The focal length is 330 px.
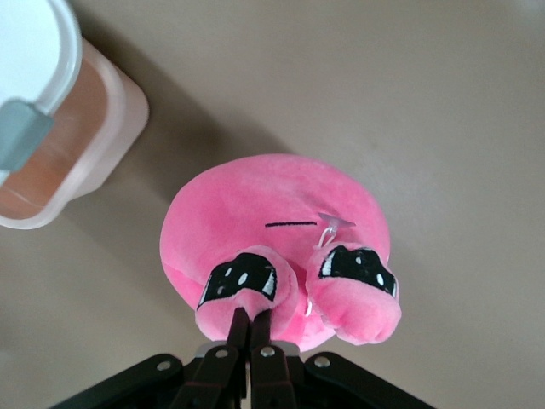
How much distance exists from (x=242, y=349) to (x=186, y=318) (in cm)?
47.2

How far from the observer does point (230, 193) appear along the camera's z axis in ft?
0.718

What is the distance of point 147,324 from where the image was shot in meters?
0.565

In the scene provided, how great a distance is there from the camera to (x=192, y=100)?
19.08 inches

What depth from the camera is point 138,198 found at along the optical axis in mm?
520

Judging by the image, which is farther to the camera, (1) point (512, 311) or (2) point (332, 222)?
(1) point (512, 311)

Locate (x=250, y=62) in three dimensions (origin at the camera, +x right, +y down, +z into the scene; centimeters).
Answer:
(-3.4, -20.5, 46.9)

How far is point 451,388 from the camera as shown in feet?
1.814

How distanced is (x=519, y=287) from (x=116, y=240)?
64.7 cm

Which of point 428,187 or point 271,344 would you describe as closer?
point 271,344

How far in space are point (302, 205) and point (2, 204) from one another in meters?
0.402

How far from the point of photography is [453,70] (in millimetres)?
454

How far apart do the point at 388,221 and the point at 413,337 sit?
0.205 m

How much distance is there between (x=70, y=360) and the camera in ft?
1.934

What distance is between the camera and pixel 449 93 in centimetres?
46.0

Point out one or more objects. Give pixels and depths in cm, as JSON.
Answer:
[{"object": "toy", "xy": [255, 222], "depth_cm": 20.2}]

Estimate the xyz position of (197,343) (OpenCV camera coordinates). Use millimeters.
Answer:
(-133, 238, 565)

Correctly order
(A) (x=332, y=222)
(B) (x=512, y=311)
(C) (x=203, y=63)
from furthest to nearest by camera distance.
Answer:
(B) (x=512, y=311)
(C) (x=203, y=63)
(A) (x=332, y=222)
